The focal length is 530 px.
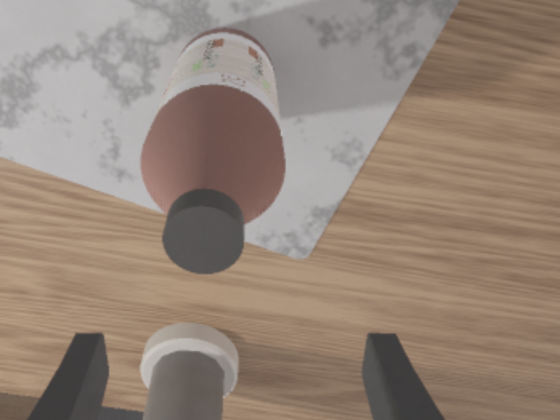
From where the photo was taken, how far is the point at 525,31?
0.361 metres

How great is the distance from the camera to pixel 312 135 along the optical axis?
0.385 metres

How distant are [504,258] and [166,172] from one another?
33.2 centimetres

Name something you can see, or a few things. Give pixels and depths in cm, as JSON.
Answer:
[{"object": "bottle", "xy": [215, 149], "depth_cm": 21.3}]

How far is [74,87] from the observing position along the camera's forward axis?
0.356 metres

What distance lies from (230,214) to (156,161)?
0.054 metres

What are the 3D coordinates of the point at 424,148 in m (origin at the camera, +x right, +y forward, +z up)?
(0.101, 0.398, 0.044)

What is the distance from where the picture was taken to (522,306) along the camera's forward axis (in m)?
0.480

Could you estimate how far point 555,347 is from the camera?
50.6cm

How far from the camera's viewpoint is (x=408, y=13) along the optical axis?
0.348 metres

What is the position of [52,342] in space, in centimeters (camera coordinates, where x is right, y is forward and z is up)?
(-21.6, 47.9, -12.5)

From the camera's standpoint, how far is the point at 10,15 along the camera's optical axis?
330mm

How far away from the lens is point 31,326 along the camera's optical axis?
468 millimetres
